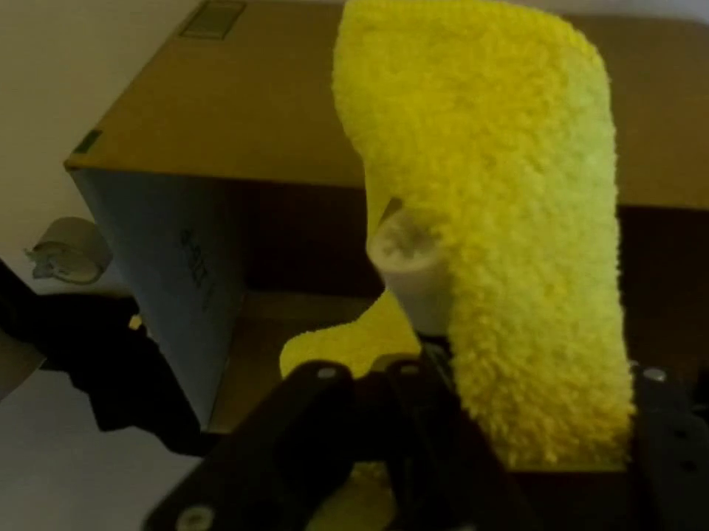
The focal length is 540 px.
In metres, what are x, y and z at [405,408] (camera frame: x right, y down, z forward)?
(0.010, 0.028, 0.104)

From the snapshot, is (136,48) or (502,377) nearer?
(502,377)

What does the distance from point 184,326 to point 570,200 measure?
1.445 feet

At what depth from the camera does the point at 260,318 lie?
2.168 feet

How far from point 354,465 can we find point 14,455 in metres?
1.400

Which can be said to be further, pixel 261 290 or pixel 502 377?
pixel 261 290

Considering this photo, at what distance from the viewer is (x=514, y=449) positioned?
103 millimetres

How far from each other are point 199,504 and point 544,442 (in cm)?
6.3

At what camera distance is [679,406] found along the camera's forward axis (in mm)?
104

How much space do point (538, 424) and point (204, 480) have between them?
0.200 ft

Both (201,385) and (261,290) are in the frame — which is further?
(261,290)

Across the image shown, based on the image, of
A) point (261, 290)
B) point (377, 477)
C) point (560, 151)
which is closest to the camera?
point (560, 151)

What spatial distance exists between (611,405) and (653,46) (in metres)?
0.412

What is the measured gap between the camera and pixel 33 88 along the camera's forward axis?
0.595 meters

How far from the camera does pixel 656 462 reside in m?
0.086

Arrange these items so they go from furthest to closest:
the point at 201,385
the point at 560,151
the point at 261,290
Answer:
the point at 261,290, the point at 201,385, the point at 560,151

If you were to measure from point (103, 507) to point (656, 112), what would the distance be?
123.5 centimetres

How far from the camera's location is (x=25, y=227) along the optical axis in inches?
30.13

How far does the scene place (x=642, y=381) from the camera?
117 millimetres

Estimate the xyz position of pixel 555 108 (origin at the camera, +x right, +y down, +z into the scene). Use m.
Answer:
(0.037, -0.029, 0.098)

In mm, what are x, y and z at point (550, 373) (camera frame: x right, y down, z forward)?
(37, 21, 101)

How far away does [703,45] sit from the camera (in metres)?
0.417

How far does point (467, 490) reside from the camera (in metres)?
0.079
